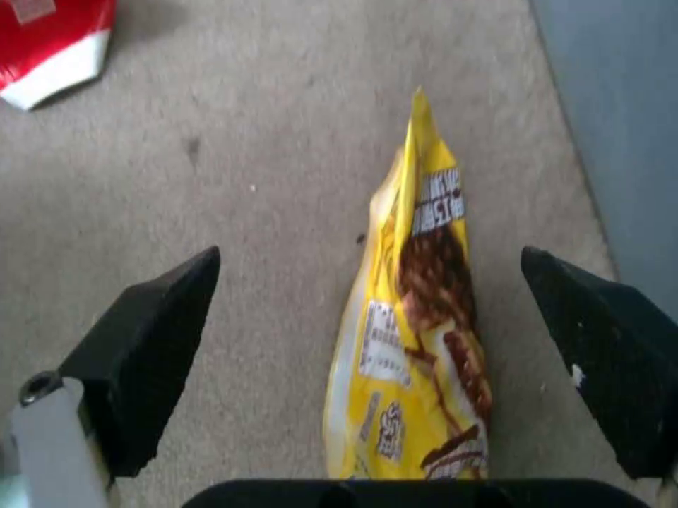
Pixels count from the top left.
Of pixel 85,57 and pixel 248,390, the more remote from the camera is pixel 85,57.
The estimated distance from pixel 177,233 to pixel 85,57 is 5.9 inches.
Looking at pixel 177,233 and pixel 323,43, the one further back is pixel 323,43.
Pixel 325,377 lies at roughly 7.6 inches from the camera.
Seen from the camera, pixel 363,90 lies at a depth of 9.9 inches.
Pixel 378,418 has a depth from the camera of 6.8 inches.
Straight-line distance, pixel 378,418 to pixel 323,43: 8.3 inches.
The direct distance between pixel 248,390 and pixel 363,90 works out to 6.8 inches.
